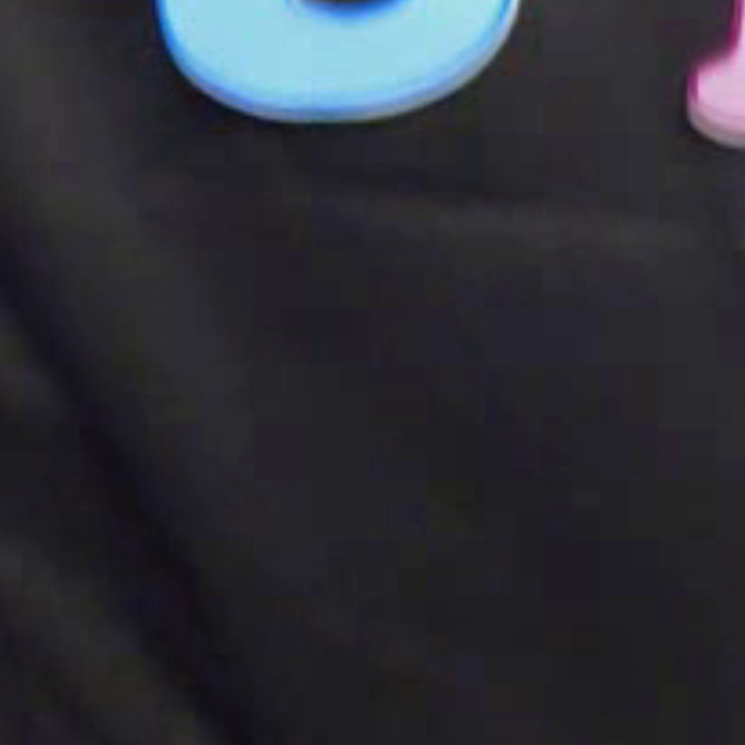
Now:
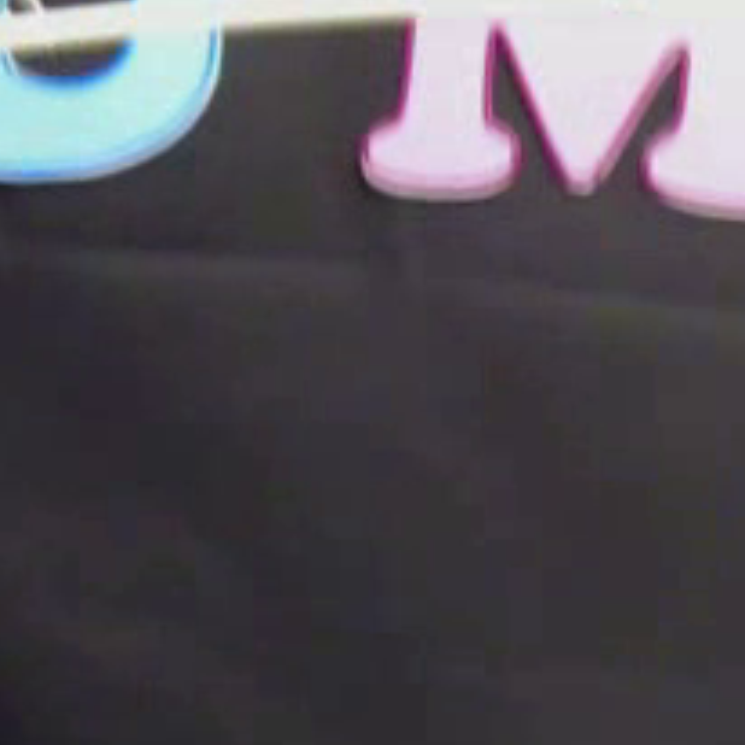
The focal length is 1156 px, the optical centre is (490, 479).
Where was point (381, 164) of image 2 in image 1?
[712, 106]
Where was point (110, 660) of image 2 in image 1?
[384, 661]
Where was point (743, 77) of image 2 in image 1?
out of view
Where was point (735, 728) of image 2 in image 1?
out of view
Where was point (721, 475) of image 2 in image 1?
out of view
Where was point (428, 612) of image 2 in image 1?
out of view
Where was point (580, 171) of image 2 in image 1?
out of view
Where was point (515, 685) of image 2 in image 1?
out of view
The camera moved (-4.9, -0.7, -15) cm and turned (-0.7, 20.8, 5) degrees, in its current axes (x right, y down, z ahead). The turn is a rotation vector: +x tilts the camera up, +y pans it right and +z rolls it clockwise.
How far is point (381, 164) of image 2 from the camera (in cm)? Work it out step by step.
Match in image 1: (712, 106)
Lens distortion: too large to triangulate
Depth ≈ 79.0 cm
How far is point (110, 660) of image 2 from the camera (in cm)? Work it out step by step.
Match in image 1: (384, 661)
Lens distortion: too large to triangulate
Depth ≈ 95.2 cm
